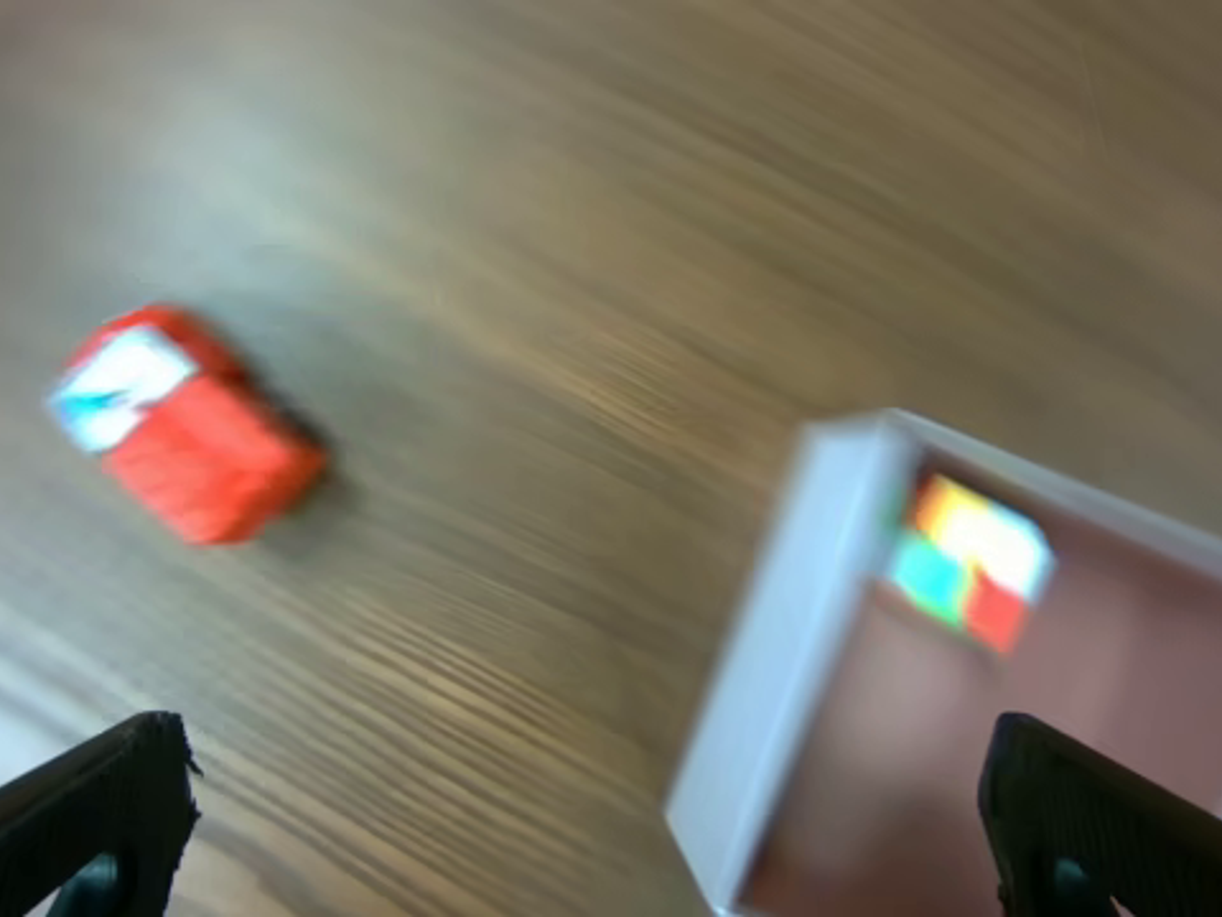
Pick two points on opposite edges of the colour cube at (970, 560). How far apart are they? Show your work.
Real span ≈ 5.4 cm
Edge pixels: (939, 621), (999, 505)
Apparent span = √((999 − 939)² + (621 − 505)²) = 131 px
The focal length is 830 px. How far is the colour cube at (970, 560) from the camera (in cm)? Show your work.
Distance = focal length × real span / apparent span = 830 × 5.4 / 131 = 34.2 cm
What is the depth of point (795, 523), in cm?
37.5
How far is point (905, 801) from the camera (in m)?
0.387
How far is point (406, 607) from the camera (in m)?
0.365
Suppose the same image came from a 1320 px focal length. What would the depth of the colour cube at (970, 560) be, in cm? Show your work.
Distance = focal length × real span / apparent span = 1320 × 5.4 / 131 = 54.4 cm
